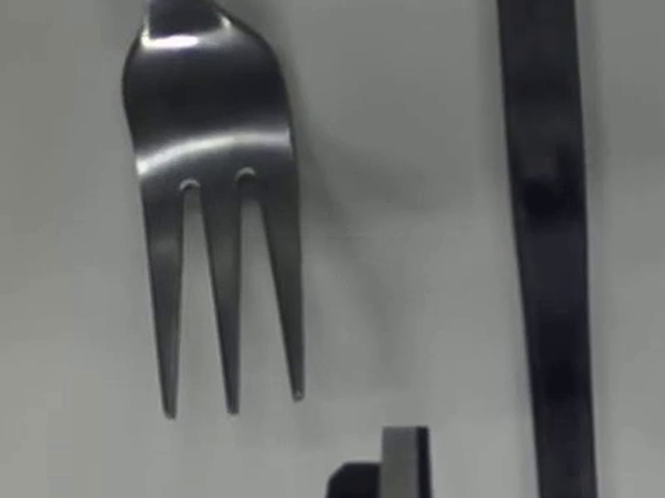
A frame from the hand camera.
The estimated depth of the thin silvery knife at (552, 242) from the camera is 174 mm.
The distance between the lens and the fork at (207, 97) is 177 mm.
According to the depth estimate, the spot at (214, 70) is 177 mm from the camera.
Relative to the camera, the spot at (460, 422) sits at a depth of 179 mm.
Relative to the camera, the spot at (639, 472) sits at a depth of 177 mm.
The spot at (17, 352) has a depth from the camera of 187 mm.
